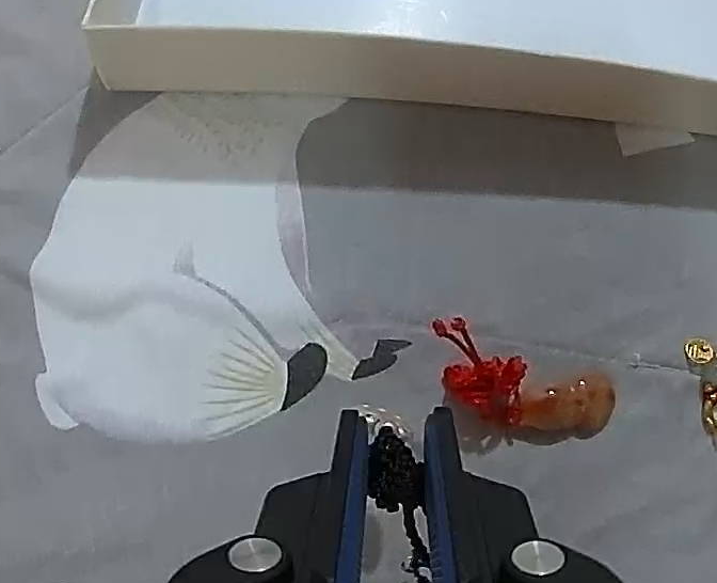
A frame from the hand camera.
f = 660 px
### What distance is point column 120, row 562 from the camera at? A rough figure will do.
6 in

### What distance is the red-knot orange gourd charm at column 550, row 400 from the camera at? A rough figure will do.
7 in

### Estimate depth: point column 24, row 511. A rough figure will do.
6 in

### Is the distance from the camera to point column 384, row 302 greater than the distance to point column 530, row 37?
no

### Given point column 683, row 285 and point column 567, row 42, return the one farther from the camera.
point column 567, row 42

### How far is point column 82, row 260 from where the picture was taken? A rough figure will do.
8 in

